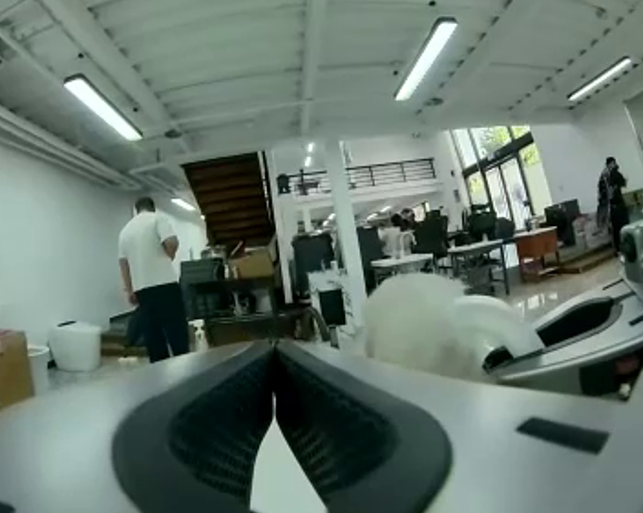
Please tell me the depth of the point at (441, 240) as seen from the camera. 14.5 feet
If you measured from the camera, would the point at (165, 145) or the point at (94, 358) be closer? the point at (94, 358)
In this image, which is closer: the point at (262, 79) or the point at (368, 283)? the point at (262, 79)
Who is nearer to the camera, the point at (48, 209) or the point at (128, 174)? the point at (48, 209)
